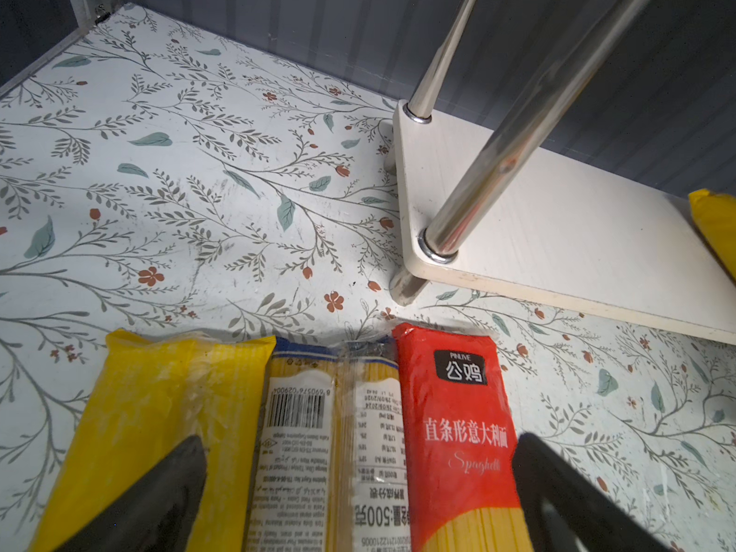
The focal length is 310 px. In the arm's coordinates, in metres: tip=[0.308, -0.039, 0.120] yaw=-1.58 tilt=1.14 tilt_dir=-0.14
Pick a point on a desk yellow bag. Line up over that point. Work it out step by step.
Desk yellow bag: at (177, 387)
Where the gripper would land: (308, 485)
Offset right in the picture ≈ -0.071 m
Offset up in the picture ≈ 0.038 m
Picture right, in the arm's axes = (cos(yaw), sin(yaw)) = (cos(-1.58), sin(-1.58)) = (-0.009, -1.000)
Picture up, in the arm's axes = (-sin(yaw), cos(yaw)) = (1.000, -0.009)
Move = offset right × picture right + offset up × picture up = -0.071 × (-0.009, -1.000) + 0.038 × (1.000, -0.009) = (0.039, 0.071) m
Goal = tip + move = (0.308, -0.039) + (0.039, 0.071) = (0.347, 0.032) m
Length of the move = √(0.039² + 0.071²) = 0.081 m
Lined up already (within 0.02 m)? 0.081 ≥ 0.02, so no
